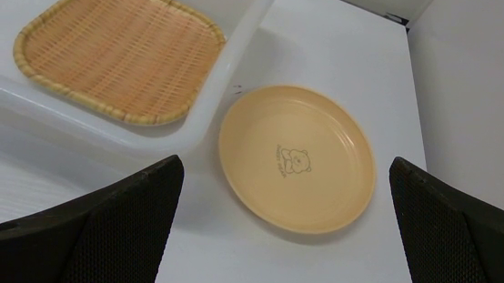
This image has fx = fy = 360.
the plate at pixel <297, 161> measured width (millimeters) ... 199
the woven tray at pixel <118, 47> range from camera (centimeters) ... 42.5
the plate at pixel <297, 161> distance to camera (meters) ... 0.438
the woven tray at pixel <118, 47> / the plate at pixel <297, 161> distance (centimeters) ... 25.5
